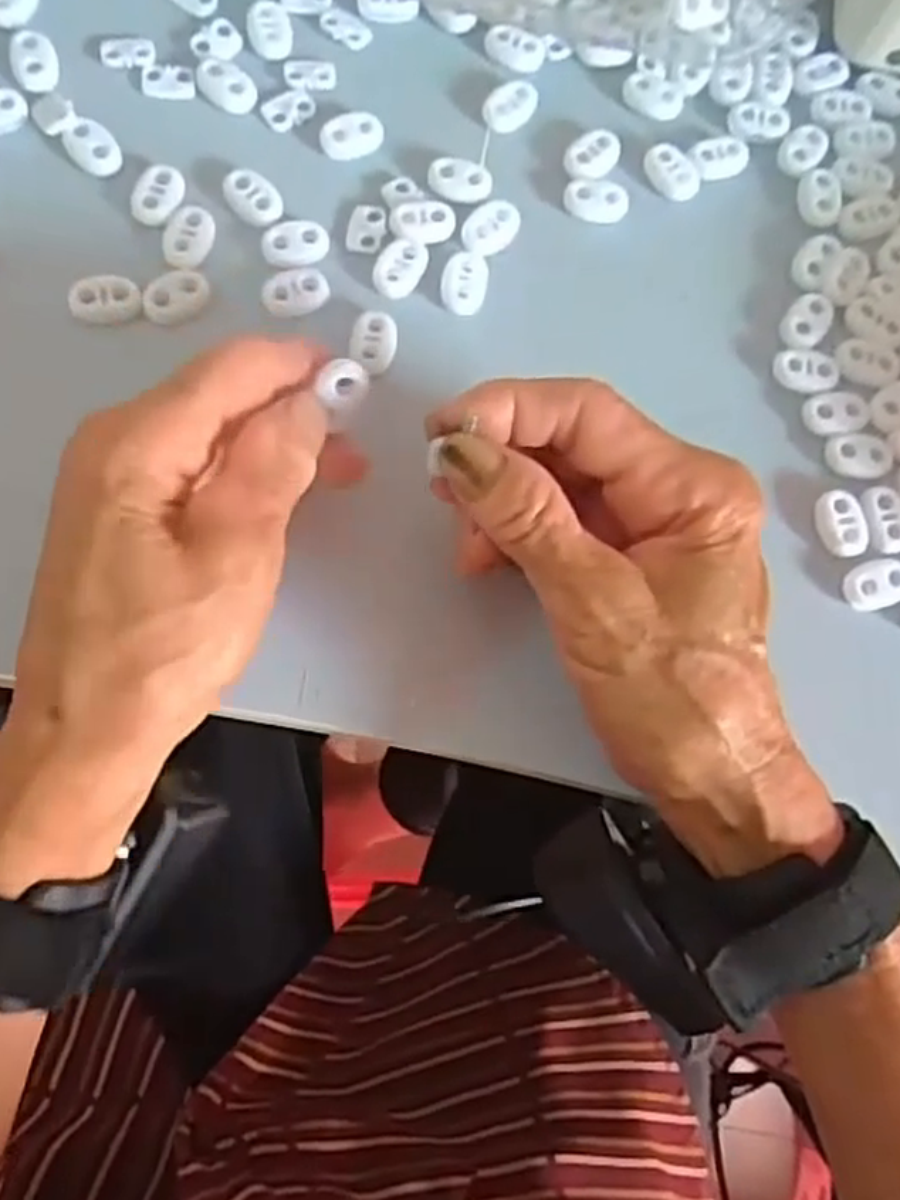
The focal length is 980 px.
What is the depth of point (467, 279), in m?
0.33
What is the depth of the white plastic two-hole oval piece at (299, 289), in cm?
31.9
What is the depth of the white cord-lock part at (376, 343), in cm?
31.8
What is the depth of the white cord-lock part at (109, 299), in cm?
31.1
